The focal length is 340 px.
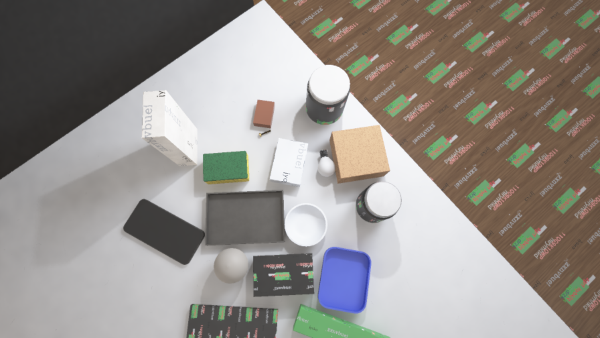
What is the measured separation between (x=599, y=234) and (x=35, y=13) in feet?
7.037

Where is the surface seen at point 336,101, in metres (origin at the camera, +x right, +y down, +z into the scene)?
(0.071, -0.131, 0.662)

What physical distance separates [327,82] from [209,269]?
44.7cm

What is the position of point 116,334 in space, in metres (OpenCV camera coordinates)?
(-0.359, 0.324, 0.666)

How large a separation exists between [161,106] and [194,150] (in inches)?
6.73

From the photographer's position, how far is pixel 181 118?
0.656 meters

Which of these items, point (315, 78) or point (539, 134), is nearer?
point (315, 78)

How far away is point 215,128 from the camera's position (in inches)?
30.26

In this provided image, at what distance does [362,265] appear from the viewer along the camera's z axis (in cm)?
69.9

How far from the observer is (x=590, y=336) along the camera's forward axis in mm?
1457

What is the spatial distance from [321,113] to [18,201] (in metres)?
0.668

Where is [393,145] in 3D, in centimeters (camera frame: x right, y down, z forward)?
(20.9, -5.2, 76.4)

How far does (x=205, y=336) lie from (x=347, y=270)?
1.000 ft

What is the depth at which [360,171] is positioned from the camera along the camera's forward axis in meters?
0.692

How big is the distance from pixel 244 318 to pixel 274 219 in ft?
0.654

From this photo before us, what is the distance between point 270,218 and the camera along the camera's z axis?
2.361ft

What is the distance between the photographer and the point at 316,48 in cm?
176.7

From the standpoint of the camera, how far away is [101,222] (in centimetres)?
71.6

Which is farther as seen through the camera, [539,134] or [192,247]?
[539,134]

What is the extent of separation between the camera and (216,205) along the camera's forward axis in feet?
2.377
